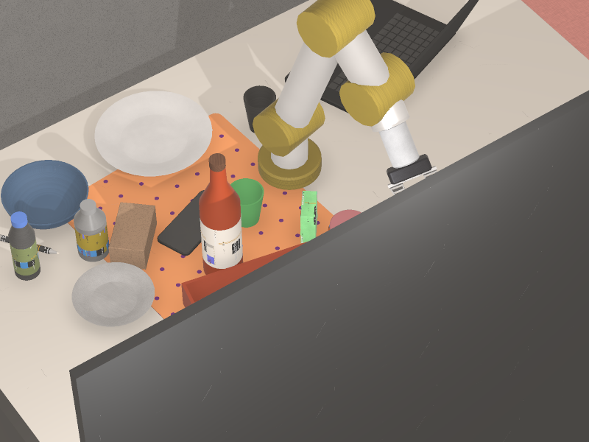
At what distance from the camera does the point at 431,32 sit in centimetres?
430.4

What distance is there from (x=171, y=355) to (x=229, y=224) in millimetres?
608

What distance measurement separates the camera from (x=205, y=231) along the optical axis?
149.04 inches

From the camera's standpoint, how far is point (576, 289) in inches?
151.98

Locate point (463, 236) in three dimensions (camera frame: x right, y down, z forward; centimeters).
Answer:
(28.7, 2.6, 348.7)

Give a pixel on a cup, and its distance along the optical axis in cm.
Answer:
(249, 200), 398.3 cm

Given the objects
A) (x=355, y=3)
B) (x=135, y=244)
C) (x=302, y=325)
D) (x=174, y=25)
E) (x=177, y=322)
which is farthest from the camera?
(x=174, y=25)

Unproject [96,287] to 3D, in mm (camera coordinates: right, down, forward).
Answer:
(-373, 125, 3868)

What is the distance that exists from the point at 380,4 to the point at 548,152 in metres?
0.98

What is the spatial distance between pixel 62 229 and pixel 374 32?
2.658 feet

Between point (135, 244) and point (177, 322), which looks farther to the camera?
point (135, 244)

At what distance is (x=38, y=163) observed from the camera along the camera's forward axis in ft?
13.19

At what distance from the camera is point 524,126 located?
11.193 ft

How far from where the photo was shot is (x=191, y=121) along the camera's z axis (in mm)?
4143

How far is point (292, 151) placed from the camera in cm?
398.2

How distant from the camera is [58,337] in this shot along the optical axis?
380.2 cm

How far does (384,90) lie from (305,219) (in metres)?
0.31

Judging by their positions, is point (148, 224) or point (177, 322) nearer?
point (177, 322)

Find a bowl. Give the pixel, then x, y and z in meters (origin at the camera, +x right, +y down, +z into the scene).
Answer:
(45, 193), at (-0.488, -0.054, 4.026)
